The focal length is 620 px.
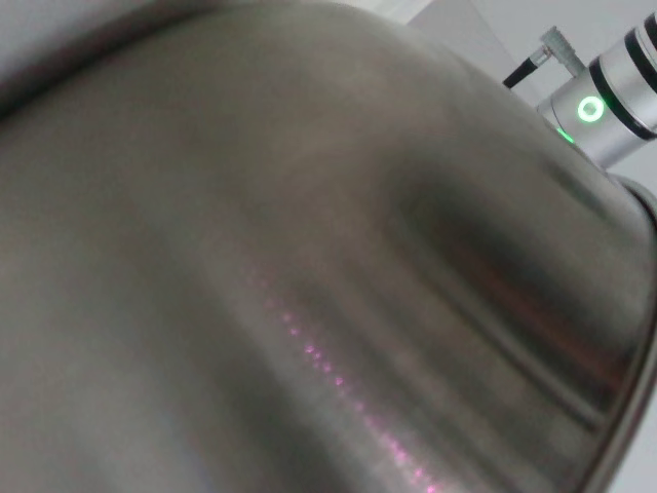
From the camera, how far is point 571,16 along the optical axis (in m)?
0.660

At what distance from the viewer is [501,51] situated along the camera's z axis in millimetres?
717

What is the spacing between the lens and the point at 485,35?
723 millimetres
